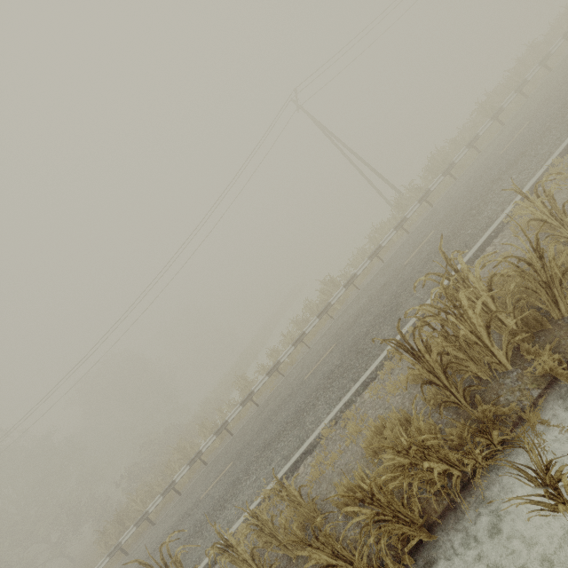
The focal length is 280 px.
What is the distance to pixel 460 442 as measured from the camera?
151 inches

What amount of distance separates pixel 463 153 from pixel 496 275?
14.5m

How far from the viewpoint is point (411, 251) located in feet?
37.8

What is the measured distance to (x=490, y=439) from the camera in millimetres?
3258

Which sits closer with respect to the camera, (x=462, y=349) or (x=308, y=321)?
(x=462, y=349)

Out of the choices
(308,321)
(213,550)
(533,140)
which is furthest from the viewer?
(308,321)

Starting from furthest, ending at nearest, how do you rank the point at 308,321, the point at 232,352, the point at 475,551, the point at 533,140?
the point at 232,352
the point at 308,321
the point at 533,140
the point at 475,551

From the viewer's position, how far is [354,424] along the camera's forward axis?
20.3ft

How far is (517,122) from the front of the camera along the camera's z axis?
495 inches

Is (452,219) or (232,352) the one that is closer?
(452,219)

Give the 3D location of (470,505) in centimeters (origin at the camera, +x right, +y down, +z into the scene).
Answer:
(230, 272, 349)

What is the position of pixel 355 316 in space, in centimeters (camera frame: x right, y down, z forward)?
(285, 129, 1134)

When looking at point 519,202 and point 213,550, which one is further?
point 519,202

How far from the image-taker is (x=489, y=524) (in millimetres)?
3326

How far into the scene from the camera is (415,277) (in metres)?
9.08

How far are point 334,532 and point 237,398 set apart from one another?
988 inches

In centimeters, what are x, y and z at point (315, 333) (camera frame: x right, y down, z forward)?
(181, 283, 1633)

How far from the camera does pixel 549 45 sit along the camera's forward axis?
18.1 meters
